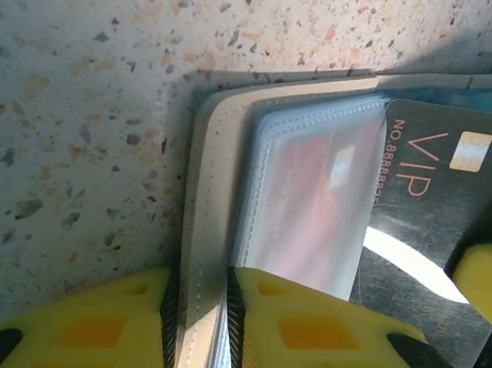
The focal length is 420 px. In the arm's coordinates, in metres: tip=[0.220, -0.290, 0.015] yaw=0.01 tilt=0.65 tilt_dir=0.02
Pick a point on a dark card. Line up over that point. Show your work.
Dark card: pixel (454, 200)
Going straight down, the gripper lands at: (203, 287)
Error right in the image ~ 0.073 m
Error up in the image ~ 0.003 m
Image right, in the arm's axes = (cos(yaw), sin(yaw)) = (cos(0.01), sin(0.01)) = (1.000, 0.010)
Image up, in the arm's axes = (-sin(yaw), cos(yaw)) = (-0.010, 1.000)
Move = error right * image right + error up * image up = 0.073 * (1.000, 0.010) + 0.003 * (-0.010, 1.000) = (0.073, 0.004) m
Goal = tip + move = (0.220, -0.290) + (0.073, 0.004) = (0.293, -0.286) m
Distance to move = sqrt(0.073**2 + 0.004**2) = 0.073 m
Lined up before the move (within 0.02 m)? 0.073 >= 0.02, so no
